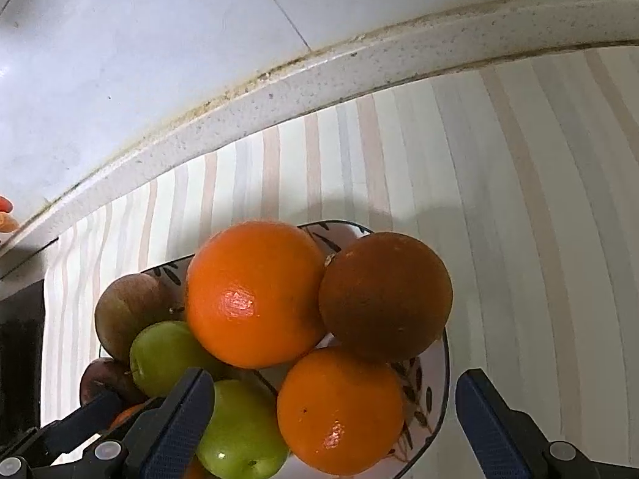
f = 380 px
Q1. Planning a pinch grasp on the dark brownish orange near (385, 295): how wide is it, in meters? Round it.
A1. About 0.05 m.

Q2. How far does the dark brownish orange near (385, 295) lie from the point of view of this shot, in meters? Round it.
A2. Estimated at 0.14 m.

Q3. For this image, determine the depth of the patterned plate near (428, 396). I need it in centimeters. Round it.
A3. 17 cm.

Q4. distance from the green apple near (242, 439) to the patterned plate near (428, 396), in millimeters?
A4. 93 mm or so.

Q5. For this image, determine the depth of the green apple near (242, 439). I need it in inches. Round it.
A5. 7 in.

